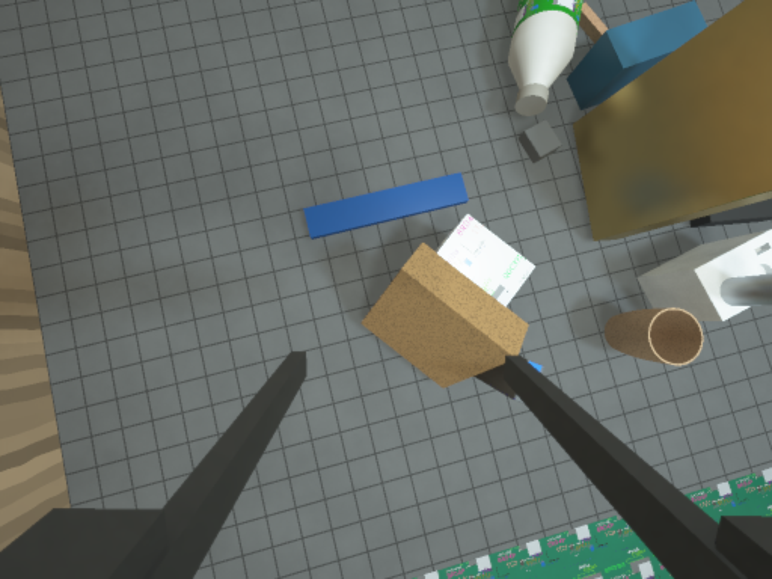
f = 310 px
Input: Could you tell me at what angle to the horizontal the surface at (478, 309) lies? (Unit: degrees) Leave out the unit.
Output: 30
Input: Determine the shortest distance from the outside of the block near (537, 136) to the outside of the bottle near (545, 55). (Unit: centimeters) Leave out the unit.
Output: 0.9
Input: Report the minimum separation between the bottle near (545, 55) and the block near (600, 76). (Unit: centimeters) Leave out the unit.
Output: 1.6
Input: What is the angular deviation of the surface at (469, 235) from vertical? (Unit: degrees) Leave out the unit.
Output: 90
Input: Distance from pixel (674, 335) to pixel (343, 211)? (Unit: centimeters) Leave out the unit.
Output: 35.0
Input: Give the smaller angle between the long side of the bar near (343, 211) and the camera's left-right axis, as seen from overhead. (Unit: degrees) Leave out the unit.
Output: 14
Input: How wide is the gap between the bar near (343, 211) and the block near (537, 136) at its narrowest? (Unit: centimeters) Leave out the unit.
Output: 8.0
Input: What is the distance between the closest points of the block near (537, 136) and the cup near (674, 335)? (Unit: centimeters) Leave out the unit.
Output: 18.4
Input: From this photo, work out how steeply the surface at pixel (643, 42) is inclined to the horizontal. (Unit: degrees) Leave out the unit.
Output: 0
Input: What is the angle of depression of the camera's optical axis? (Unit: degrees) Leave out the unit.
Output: 84
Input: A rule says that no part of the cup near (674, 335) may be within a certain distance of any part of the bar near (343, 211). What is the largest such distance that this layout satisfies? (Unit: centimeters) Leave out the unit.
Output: 19.5
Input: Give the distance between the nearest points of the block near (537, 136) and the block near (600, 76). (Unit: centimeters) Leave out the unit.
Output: 5.4
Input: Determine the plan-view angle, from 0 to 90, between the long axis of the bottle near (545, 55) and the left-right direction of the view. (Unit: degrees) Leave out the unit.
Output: 78
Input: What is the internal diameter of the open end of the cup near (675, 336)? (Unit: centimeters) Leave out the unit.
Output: 4.8
